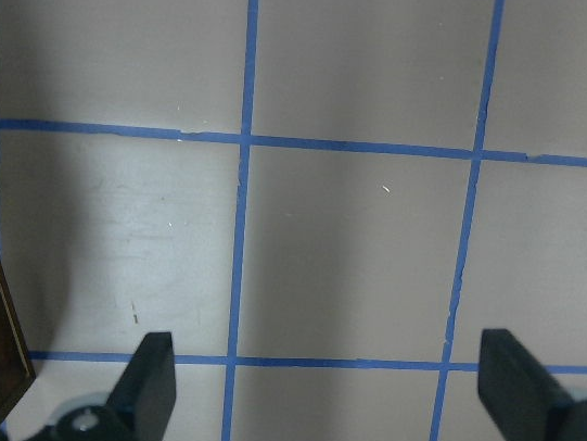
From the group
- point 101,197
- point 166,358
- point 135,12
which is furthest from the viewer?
point 101,197

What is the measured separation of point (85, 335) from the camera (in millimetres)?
522

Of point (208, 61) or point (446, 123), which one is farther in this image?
point (446, 123)

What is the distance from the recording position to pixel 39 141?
479 mm

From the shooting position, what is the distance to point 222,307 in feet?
1.744

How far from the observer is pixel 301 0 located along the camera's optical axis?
18.74 inches

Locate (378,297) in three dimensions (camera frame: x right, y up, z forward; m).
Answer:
(0.091, -0.082, 0.546)

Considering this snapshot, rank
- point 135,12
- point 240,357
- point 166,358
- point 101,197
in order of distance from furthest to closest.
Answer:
point 240,357
point 101,197
point 135,12
point 166,358

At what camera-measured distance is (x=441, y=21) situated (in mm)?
493

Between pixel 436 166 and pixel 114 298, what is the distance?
0.356 m

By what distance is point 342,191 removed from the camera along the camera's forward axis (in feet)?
1.700

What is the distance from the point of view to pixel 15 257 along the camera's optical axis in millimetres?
498

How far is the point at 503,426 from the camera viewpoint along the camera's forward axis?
12.8 centimetres

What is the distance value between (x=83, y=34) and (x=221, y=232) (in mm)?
225

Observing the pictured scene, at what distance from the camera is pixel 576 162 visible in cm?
53.7

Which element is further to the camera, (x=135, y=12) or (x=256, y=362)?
(x=256, y=362)

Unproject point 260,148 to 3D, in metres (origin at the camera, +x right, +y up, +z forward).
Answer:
(-0.032, 0.071, 0.501)

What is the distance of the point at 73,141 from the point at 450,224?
388mm

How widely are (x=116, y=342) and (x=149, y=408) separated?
1.467 ft

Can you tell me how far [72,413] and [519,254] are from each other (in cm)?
53.7

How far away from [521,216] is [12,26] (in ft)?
1.750

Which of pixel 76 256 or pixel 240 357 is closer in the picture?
pixel 76 256

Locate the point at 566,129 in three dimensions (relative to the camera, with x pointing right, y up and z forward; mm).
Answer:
(284, 94, 529)
